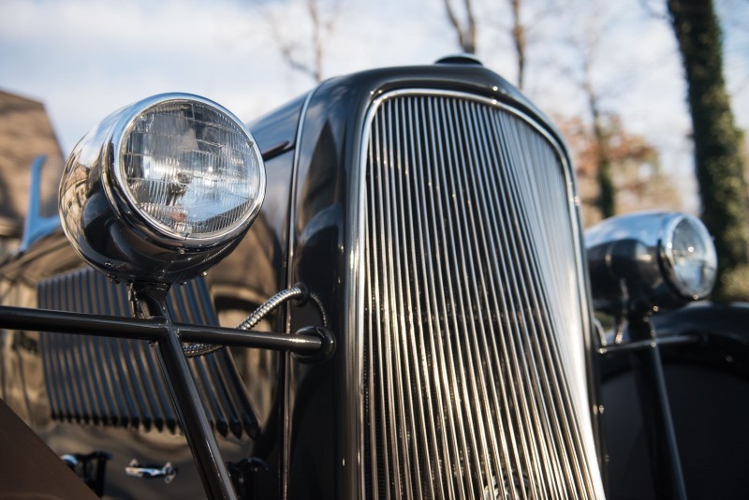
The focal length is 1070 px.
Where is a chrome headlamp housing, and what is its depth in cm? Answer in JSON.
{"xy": [162, 189], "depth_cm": 128.3}
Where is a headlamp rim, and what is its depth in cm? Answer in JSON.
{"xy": [130, 203], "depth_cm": 125.4}
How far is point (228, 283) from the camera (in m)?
1.728
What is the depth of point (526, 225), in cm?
178.8
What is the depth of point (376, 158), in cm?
163.4
